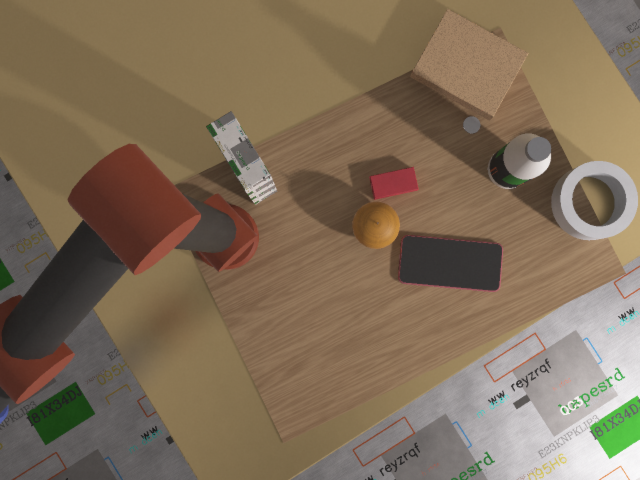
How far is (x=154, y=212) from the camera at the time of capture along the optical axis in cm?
65.7

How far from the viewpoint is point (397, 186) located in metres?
1.247

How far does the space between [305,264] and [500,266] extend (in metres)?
0.281

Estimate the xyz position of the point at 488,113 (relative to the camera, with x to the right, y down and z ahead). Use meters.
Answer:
(0.241, -0.181, 1.241)

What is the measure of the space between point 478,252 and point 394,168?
0.172m

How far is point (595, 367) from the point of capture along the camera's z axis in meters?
1.976

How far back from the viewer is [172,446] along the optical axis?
1964 mm

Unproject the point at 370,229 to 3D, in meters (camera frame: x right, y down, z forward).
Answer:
(0.070, -0.015, 1.201)

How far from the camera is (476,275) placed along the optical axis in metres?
1.249

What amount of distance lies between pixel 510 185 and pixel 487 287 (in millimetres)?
149

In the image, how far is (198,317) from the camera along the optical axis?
4.119 feet

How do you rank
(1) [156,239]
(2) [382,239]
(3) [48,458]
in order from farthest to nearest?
(3) [48,458], (2) [382,239], (1) [156,239]

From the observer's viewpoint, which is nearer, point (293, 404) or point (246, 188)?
point (246, 188)

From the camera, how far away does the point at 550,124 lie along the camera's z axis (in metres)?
1.273

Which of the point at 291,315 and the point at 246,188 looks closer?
the point at 246,188

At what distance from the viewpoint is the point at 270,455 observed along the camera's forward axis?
1244mm

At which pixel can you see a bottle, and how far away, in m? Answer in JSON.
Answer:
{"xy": [519, 161], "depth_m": 1.120}

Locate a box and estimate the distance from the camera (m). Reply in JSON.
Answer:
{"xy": [469, 64], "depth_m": 1.245}

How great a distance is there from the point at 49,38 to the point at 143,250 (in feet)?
2.434
